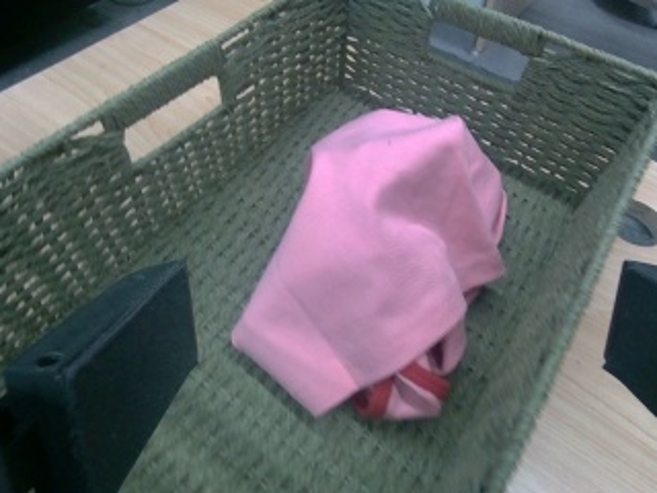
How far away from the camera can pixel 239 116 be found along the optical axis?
341 mm

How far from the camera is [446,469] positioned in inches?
9.47

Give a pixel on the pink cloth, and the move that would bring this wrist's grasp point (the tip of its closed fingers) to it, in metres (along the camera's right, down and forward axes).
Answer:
(389,247), offset (0.015, -0.006, 0.120)

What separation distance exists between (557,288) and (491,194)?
0.104 meters

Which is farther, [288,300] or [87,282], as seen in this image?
[87,282]

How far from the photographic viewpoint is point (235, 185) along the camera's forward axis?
368 millimetres

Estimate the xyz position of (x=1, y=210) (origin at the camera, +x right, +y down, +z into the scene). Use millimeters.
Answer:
(-160, -18, 229)

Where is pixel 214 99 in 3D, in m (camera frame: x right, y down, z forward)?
(-0.107, -0.140, 0.432)

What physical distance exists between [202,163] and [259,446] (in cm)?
20.0

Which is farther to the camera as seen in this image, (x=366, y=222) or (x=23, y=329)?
(x=23, y=329)

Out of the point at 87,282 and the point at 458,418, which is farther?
the point at 87,282

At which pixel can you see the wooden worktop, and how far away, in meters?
(596,426), 0.260 meters

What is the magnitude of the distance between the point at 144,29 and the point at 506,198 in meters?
0.425

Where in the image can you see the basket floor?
(235, 255)

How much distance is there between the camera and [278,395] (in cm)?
27.2

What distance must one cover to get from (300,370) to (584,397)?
0.589 ft

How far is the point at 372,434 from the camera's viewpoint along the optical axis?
25.7cm

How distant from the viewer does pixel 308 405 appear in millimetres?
247

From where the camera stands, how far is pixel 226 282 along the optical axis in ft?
1.040

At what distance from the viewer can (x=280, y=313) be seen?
0.823 feet
